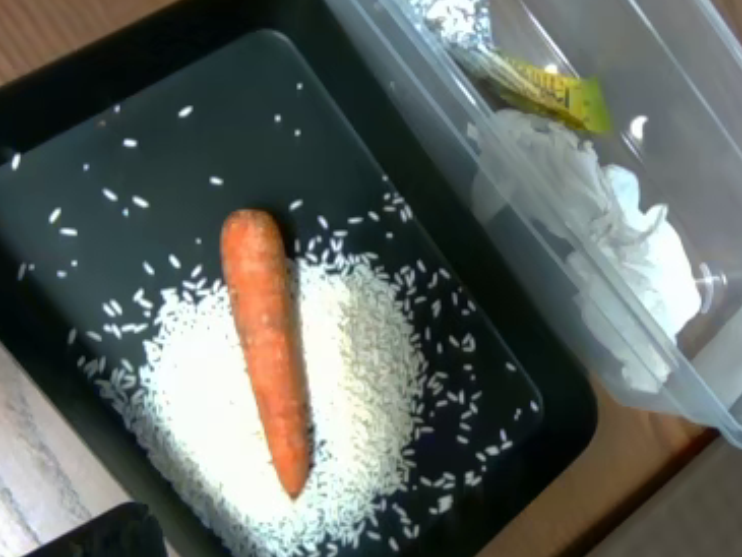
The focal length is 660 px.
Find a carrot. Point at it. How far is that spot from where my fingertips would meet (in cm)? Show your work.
Where the fingertips would meet: pixel (464, 535), depth: about 9.5 cm
Carrot: pixel (253, 253), depth: about 28.7 cm
Forward = object depth - fingertip depth = 28.7 - 9.5 = 19.2 cm
Right of the fingertips: about -9.4 cm
Down from the fingertips: about -5.5 cm
Straight-line distance = sqrt(forward^2 + right^2 + down^2) = sqrt(19.2^2 + (-9.4)^2 + (-5.5)^2) = 22.1 cm
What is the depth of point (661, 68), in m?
0.342
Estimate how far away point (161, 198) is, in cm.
30.2
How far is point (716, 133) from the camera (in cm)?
34.6
